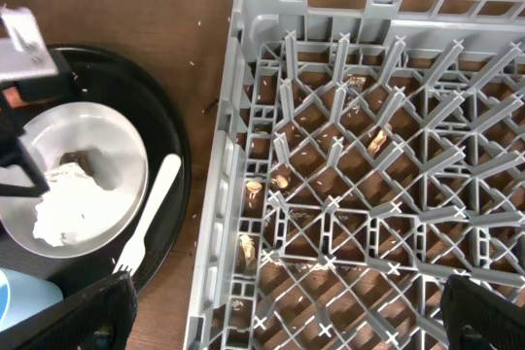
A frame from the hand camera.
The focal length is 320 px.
Forward distance along the approach axis, fingertips to the light blue cup located at column 16, row 296 (centimeters)? Leave out the unit. Answer: 14
For a straight-on approach to the round black tray located at column 117, row 86, what lateral and vertical repositioning does the gripper need first (centimeters)? Answer: left by 22 / up by 1
Estimate how far the white fork located at column 134, row 251 sits to the left or right of the gripper tips. Give it in centimeters. Answer: left by 17
